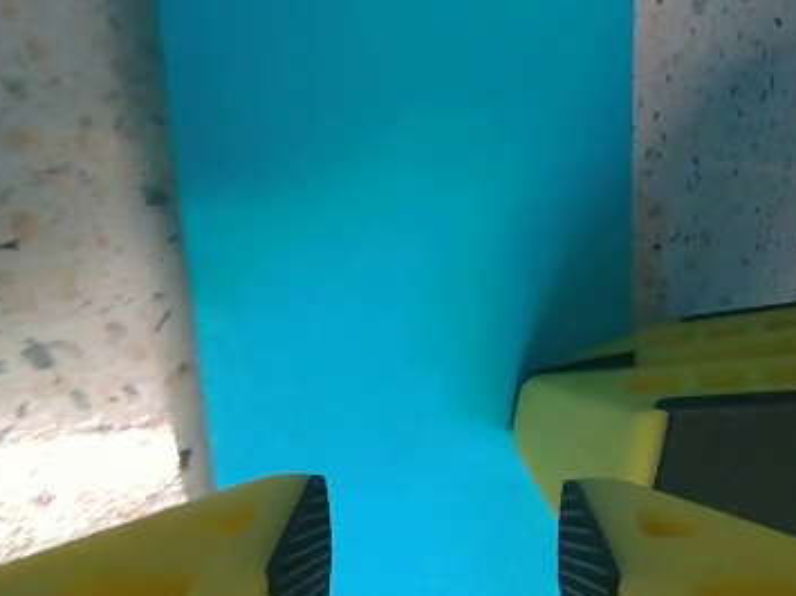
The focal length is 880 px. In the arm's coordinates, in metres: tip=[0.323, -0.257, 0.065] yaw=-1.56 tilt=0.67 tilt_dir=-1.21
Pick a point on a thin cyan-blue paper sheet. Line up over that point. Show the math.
Thin cyan-blue paper sheet: at (395, 28)
Where the gripper would land: (240, 348)
Error right in the image ≈ 0.028 m
Error up in the image ≈ 0.047 m
Image right, in the arm's axes = (cos(yaw), sin(yaw)) = (cos(-1.56), sin(-1.56)) = (0.011, -1.000)
Image up, in the arm's axes = (-sin(yaw), cos(yaw)) = (1.000, 0.011)
Move = error right * image right + error up * image up = 0.028 * (0.011, -1.000) + 0.047 * (1.000, 0.011) = (0.047, -0.027) m
Goal = tip + move = (0.323, -0.257) + (0.047, -0.027) = (0.370, -0.284) m
Length of the move = sqrt(0.047^2 + (-0.027)^2) = 0.054 m
Lined up to begin with (within 0.02 m)? 0.054 >= 0.02, so no
